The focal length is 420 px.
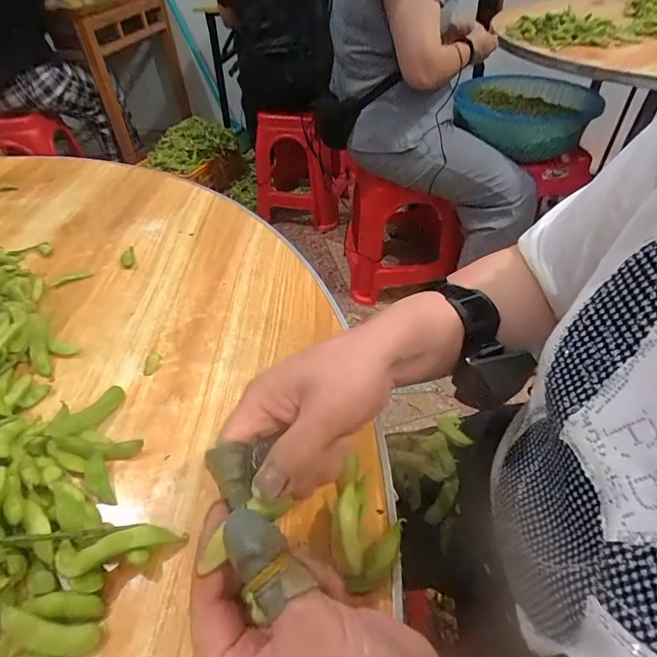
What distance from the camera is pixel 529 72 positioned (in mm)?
1174

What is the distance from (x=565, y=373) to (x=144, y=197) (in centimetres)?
55.1

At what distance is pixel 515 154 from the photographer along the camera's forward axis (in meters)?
1.108

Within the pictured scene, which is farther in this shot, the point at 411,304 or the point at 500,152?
the point at 500,152

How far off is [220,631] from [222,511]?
49 mm

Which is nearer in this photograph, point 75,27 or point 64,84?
point 75,27

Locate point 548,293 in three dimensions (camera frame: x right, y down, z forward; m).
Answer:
(0.177, -0.028, 0.340)

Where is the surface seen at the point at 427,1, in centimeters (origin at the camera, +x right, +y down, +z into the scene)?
(21.4, -70.8, 91.0)

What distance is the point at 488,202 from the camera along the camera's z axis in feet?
3.648

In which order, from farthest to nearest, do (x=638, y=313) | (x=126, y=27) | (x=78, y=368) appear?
(x=126, y=27) → (x=78, y=368) → (x=638, y=313)

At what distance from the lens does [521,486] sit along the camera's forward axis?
294 millimetres

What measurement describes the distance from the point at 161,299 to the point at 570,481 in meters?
0.380

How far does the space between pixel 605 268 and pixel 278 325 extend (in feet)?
0.861

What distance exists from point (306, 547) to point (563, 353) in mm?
200

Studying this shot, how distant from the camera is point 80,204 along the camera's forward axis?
575mm

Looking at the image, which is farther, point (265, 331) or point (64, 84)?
point (64, 84)

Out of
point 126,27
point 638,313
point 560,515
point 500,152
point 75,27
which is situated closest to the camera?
point 638,313

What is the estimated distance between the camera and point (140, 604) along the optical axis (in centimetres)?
24.2

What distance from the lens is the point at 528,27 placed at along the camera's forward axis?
3.545 ft

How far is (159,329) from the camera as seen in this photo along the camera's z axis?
0.399 meters

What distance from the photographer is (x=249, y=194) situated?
1.877 metres

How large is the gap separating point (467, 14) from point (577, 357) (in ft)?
6.233

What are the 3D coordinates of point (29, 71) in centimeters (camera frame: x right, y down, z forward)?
(-102.5, -88.2, 143.6)
